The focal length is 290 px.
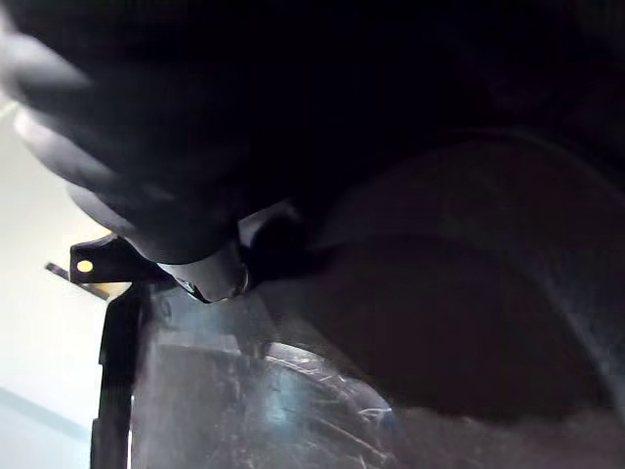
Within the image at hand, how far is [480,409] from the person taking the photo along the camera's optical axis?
0.082m

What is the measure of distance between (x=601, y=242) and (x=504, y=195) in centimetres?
2.8

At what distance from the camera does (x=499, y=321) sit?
87 mm

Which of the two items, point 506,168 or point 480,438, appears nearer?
point 480,438

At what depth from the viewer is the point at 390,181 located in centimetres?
11.0

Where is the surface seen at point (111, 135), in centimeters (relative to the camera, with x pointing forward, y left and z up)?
(5.1, 3.4, 1.9)

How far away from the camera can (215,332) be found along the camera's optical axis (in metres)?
0.125

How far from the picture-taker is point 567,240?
0.086m

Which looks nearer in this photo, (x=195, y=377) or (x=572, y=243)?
(x=572, y=243)

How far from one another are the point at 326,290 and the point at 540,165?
81 mm

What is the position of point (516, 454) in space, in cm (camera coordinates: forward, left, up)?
(7.5, -5.4, -5.4)

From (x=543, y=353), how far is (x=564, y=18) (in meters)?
0.105

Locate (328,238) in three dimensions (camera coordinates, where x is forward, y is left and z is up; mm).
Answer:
(110, -9, 2)

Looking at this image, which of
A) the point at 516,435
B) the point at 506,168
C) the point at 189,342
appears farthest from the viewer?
the point at 189,342

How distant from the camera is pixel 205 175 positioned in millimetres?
66

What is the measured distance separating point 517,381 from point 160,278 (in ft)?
0.444

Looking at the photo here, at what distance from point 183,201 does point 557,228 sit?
0.348 feet

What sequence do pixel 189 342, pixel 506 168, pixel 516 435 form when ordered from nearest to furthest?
pixel 516 435
pixel 506 168
pixel 189 342

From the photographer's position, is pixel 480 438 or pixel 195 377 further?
pixel 195 377

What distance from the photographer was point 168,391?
0.450 ft

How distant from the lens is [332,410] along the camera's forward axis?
0.090m

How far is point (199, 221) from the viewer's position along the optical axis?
2.95 inches
